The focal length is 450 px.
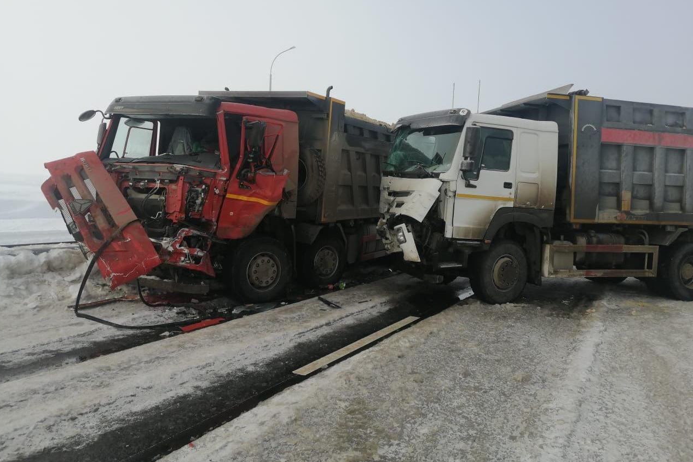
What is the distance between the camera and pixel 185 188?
18.8 feet

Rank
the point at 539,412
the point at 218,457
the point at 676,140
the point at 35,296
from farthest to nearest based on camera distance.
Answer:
the point at 676,140 > the point at 35,296 > the point at 539,412 > the point at 218,457

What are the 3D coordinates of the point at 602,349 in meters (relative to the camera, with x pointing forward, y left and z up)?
(5.06, -2.87, -1.33)

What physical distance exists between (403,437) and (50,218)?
15837 millimetres

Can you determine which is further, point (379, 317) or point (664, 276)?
point (664, 276)

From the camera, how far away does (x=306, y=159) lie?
7.56 metres

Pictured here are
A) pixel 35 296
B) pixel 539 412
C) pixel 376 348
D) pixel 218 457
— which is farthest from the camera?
pixel 35 296

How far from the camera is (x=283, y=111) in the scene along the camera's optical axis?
696cm

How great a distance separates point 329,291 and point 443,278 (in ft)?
6.44

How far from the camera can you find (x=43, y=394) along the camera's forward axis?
3666 millimetres

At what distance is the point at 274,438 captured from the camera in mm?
3074

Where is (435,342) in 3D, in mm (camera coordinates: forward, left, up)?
(5132, -1019, -1268)

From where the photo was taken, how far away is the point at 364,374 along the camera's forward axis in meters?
4.17

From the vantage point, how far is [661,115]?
23.6ft

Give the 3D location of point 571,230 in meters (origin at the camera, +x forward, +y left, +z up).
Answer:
(7.35, -3.67, 0.01)

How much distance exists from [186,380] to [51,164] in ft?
11.8

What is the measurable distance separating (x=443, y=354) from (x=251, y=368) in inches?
78.5

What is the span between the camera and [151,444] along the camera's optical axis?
9.82 feet

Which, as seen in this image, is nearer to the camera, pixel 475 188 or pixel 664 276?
pixel 475 188

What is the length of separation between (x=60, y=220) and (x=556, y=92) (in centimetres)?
1497

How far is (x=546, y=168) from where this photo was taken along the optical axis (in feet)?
22.4

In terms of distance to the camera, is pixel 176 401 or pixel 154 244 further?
pixel 154 244

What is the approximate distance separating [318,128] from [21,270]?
5.01m
